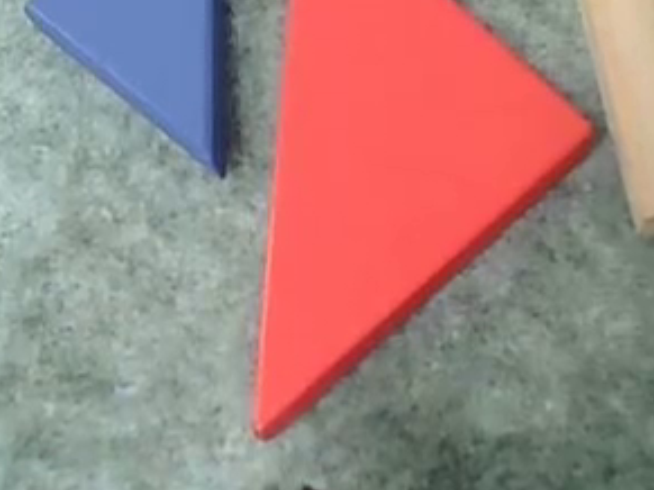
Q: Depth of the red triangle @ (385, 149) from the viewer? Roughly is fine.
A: roughly 0.16 meters
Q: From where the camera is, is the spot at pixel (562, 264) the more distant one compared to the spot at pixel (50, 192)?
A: no
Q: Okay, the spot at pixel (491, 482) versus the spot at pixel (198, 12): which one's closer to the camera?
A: the spot at pixel (491, 482)
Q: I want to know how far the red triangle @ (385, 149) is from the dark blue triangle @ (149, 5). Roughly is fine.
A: roughly 0.05 meters
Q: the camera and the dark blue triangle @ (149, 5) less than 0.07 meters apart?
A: no
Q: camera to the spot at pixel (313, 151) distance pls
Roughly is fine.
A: roughly 0.16 meters
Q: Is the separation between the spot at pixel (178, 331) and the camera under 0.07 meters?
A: no
